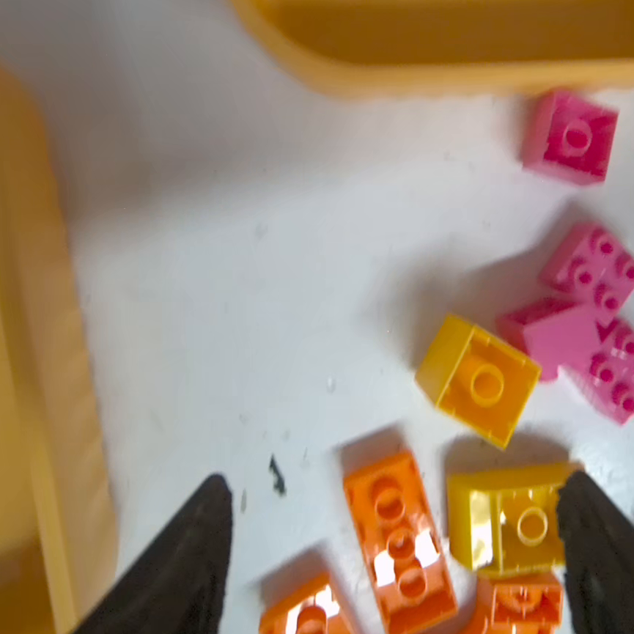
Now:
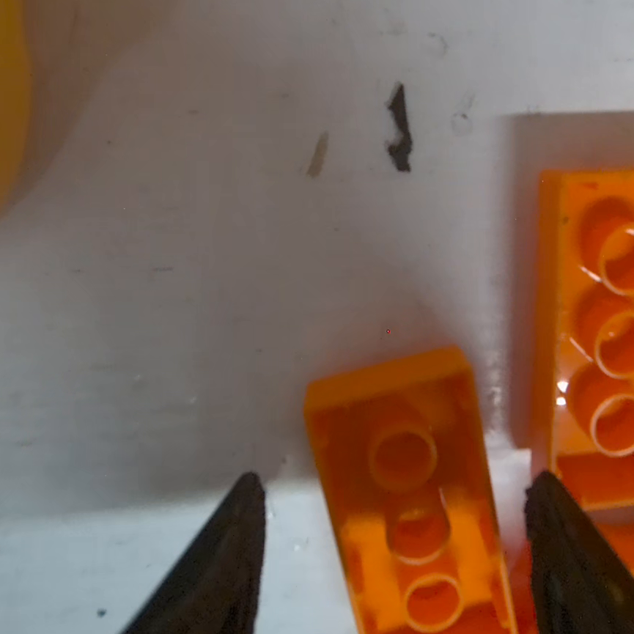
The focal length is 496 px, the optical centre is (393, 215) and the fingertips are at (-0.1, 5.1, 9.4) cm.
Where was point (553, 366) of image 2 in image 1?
[374, 566]
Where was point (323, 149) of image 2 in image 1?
[245, 498]
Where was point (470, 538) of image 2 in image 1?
out of view
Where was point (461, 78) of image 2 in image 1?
[299, 444]
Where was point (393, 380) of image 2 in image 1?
[296, 602]
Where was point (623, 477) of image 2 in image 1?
[422, 613]
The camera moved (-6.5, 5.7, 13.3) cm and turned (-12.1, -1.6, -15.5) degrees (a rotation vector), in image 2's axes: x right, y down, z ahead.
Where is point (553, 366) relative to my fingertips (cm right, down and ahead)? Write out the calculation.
Same point in image 1: (374, 566)
Lens distortion: small
With the camera's turn undone = (374, 566) rotated by (12.1, 1.6, 15.5) degrees = (320, 414)
Parallax in x = 320 − 553 = -233 px
Pixels from centre = 320 − 393 = -73 px
Depth = (focal length × move right − pixels from centre × move ahead) / parallax = (496 × (-6.5) − (-73) × 13.3) / (-233) = (-3224 − (-970.9)) / (-233) = -2253.1 / (-233) = 9.7 cm
Right of the camera = (x − centre x) × depth / focal length = (553 − 393) × 9.7 / 496 = 3.1 cm
Down from the camera = (y − centre y) × depth / focal length = (366 − 215) × 9.7 / 496 = 3.0 cm
From the fingertips = (right, down, depth) − fingertips = (3.1, 3.0, 9.7) − (-0.1, 5.1, 9.4) = (3.2, -2.1, 0.3) cm
Between the fingers? no
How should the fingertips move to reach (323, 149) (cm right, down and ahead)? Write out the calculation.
Same point in image 1: (245, 498)
Lens distortion: small, but non-square pixels can throw off triangulation
Estimated depth ≈ 9.5 cm
Right of the camera = (x − centre x) × depth / focal length = (323 − 393) × 9.5 / 496 = -1.3 cm
Down from the camera = (y − centre y) × depth / focal length = (149 − 215) × 9.5 / 496 = -1.3 cm
From the fingertips = (right, down, depth) − fingertips = (-1.3, -1.3, 9.5) − (-0.1, 5.1, 9.4) = (-1.2, -6.4, 0.1) cm
Between the fingers? no
